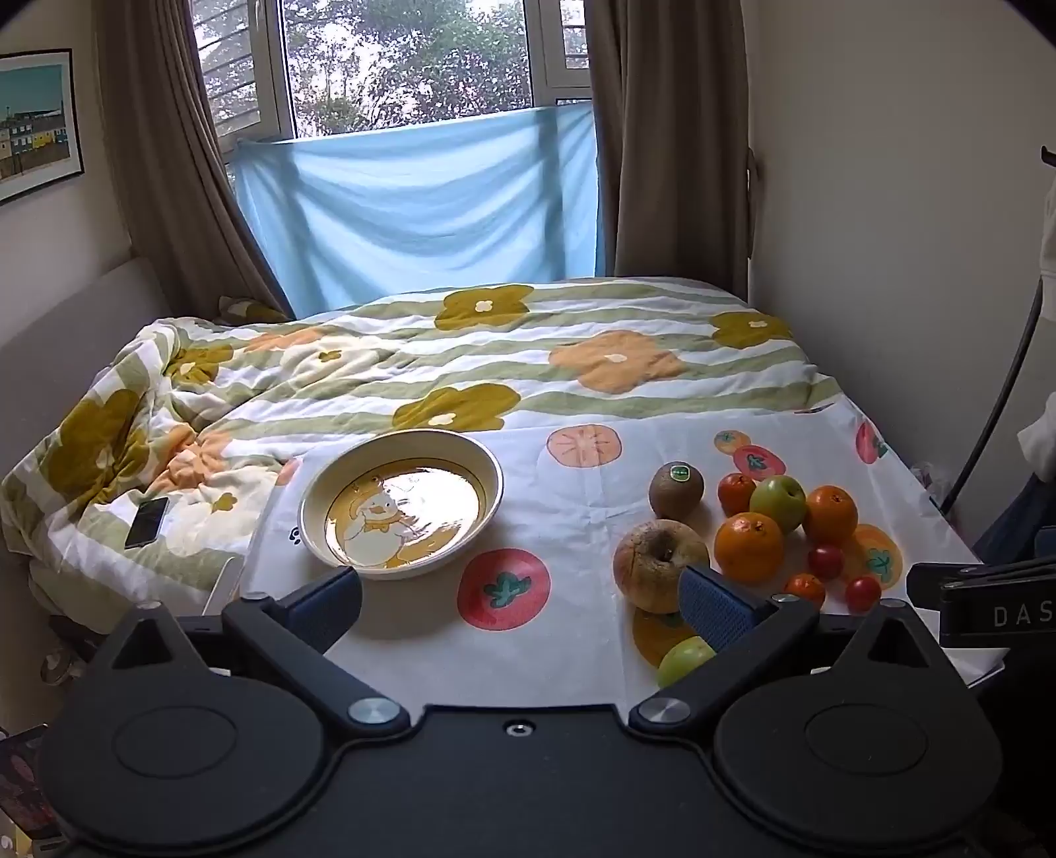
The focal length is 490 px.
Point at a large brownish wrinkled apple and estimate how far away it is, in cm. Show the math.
Pixel: (651, 558)
Edges: (630, 601), (685, 524)
Apparent span = sqrt((685 - 630)**2 + (601 - 524)**2) = 95 px
Actual span ~ 6.8 cm
Depth = focal length * actual span / apparent span = 490 * 6.8 / 95 = 35.1 cm
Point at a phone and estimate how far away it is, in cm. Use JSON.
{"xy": [144, 528], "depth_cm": 72.0}
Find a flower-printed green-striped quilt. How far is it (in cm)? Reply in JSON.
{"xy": [199, 412], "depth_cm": 100.6}
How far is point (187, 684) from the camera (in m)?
0.058
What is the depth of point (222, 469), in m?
0.872
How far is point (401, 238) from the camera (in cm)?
157.0
